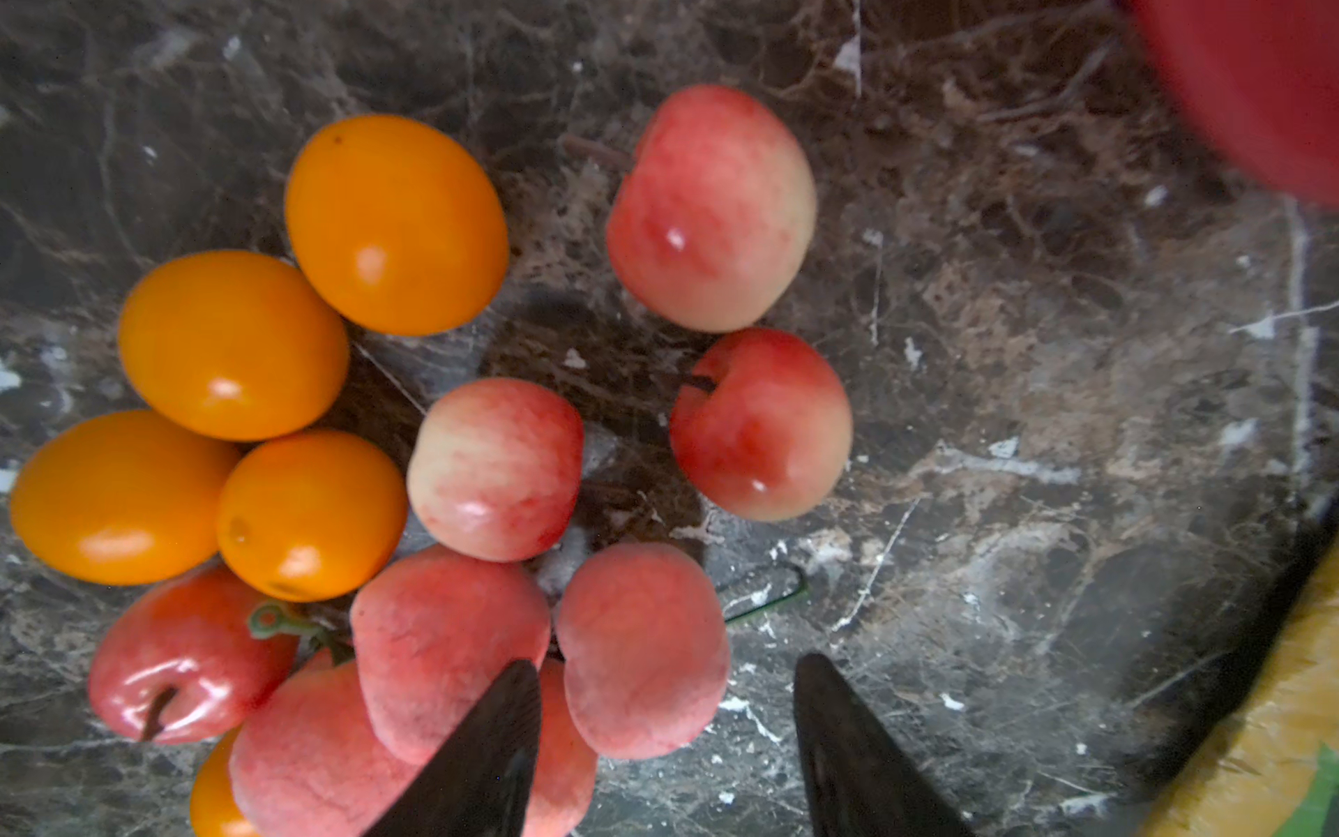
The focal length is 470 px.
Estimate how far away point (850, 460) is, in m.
0.120
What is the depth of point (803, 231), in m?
0.072
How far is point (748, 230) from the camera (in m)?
0.068
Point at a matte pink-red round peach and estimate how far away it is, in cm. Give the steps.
Pixel: (644, 643)
Edges: (567, 661), (726, 637)
Span in pixels = sqrt((726 - 567)^2 + (661 - 637)^2) = 161 px
Real span: about 3.3 cm
Depth = focal length * real span / span in pixels = 470 * 3.3 / 161 = 9.6 cm
